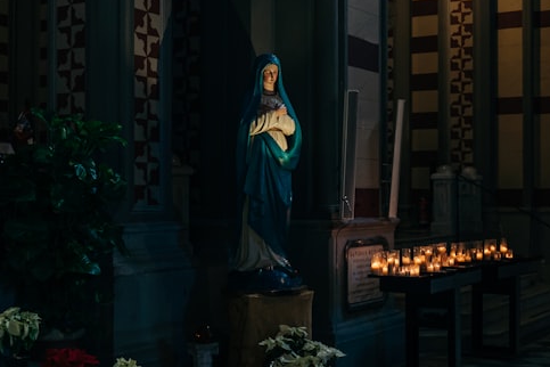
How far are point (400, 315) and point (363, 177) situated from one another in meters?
1.36

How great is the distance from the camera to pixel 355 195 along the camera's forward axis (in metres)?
8.03

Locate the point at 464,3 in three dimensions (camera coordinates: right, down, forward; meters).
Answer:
(2.97, -2.82, 13.77)

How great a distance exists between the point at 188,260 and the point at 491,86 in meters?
7.92

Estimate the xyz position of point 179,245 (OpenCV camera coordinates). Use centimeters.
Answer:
(-76, 49, 707)

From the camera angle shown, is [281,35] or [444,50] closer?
[281,35]

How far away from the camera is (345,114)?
7.49 metres

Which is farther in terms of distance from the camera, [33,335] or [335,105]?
[335,105]

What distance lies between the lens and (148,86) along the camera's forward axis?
685 centimetres

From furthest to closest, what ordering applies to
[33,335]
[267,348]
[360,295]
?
1. [360,295]
2. [267,348]
3. [33,335]

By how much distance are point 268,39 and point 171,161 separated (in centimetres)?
138

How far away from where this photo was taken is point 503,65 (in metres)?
13.6

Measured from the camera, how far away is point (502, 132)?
13560mm

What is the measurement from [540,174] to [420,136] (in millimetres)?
2048

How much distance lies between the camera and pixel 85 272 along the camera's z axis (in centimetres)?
575

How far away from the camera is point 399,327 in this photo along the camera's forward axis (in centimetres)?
828

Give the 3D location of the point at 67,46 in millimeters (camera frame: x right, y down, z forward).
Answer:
(-1571, -1042, 6698)

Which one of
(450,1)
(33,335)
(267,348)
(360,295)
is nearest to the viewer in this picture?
(33,335)

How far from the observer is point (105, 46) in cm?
656

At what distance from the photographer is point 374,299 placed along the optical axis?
802cm

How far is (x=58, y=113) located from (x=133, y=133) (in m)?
0.58

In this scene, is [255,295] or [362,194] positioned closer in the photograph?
[255,295]

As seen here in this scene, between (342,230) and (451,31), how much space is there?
23.8 ft
